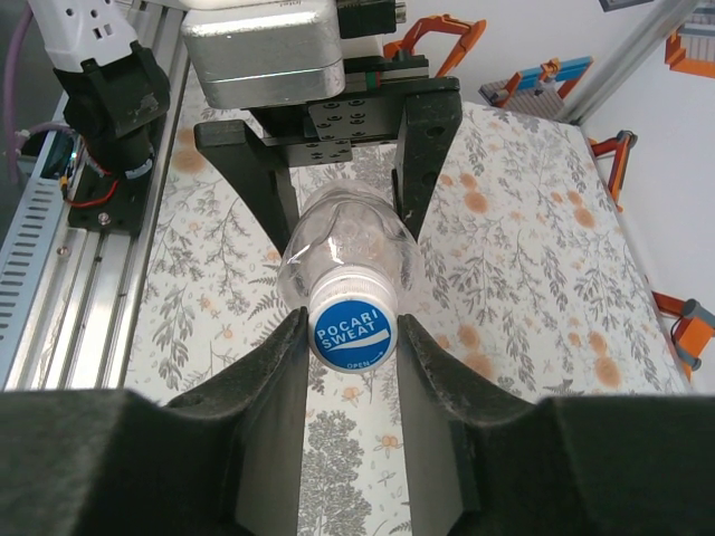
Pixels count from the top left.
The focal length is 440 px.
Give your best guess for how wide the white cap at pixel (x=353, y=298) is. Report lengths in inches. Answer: About 1.1 inches across.
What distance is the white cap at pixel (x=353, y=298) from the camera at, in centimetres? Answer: Somewhere near 13.5 centimetres.
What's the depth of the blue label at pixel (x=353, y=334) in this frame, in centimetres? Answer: It's roughly 13.8 centimetres from the lens.
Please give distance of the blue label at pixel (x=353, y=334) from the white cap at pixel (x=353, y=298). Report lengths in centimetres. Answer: It's about 1.2 centimetres.
